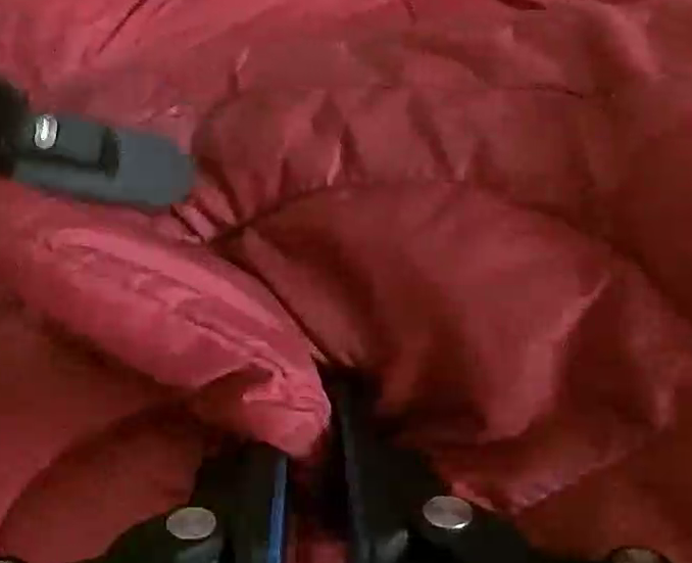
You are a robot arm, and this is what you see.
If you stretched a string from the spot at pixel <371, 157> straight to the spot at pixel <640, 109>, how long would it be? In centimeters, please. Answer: 5.9 cm
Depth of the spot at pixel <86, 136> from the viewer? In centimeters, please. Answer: 12.2 cm
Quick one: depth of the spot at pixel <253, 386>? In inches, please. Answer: 4.0 in
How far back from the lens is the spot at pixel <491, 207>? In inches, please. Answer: 5.1 in
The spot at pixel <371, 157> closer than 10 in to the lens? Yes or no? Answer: Yes
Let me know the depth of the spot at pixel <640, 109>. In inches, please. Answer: 4.5 in
